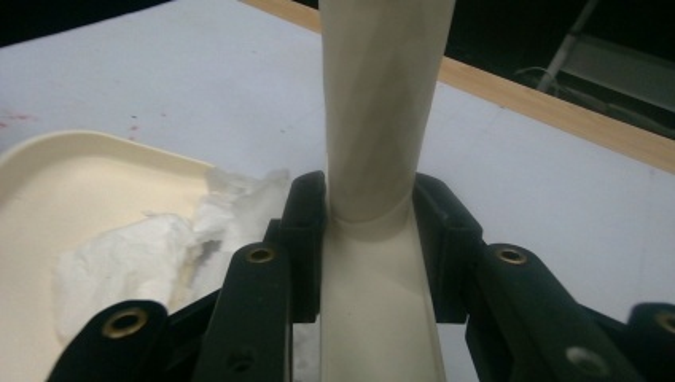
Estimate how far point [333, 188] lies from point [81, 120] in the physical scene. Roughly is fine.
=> 25 cm
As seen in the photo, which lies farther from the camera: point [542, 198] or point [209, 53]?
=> Point [209, 53]
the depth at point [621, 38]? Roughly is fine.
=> 119 cm
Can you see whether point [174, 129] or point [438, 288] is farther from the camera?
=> Point [174, 129]
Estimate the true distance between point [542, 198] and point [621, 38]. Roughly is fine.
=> 138 cm
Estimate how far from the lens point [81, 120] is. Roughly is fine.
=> 25 cm
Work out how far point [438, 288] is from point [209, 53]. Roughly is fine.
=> 33 cm
